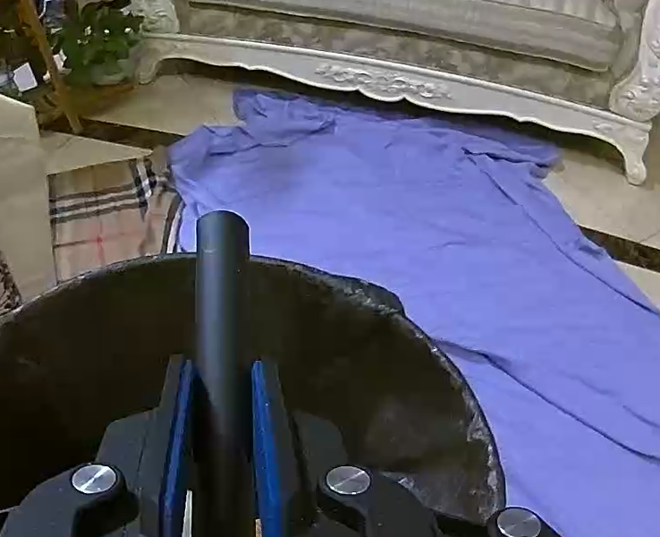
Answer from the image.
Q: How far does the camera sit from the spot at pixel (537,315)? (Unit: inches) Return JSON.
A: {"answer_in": 40.9}
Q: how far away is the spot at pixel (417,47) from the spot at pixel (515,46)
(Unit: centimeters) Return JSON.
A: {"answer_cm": 27.2}
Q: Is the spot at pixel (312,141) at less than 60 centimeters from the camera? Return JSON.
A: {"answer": false}
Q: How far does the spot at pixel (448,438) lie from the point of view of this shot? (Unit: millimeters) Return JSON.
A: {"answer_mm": 247}
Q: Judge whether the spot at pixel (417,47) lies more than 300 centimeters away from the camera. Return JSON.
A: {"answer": false}
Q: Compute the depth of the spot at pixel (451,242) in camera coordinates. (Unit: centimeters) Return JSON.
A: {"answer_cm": 117.9}
